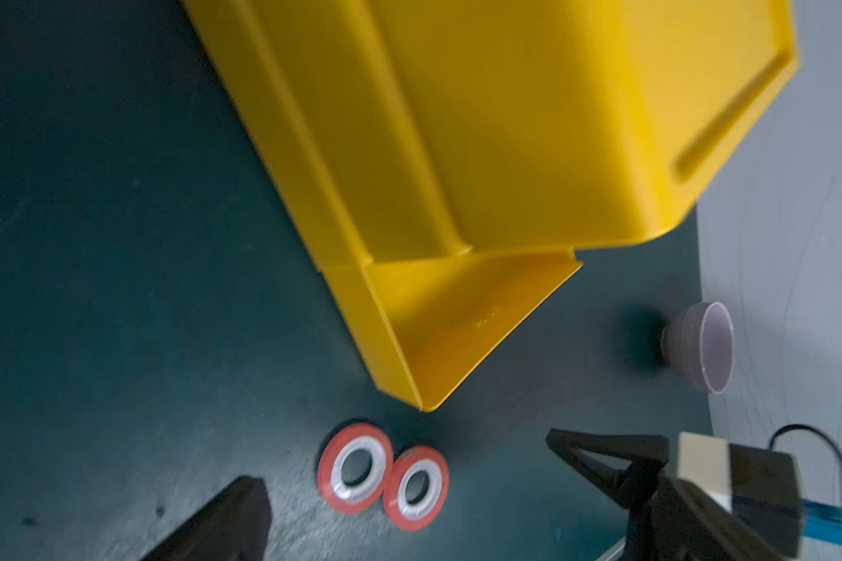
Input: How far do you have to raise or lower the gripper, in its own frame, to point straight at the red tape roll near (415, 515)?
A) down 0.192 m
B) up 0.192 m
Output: A
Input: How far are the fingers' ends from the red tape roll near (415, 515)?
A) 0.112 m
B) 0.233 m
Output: B
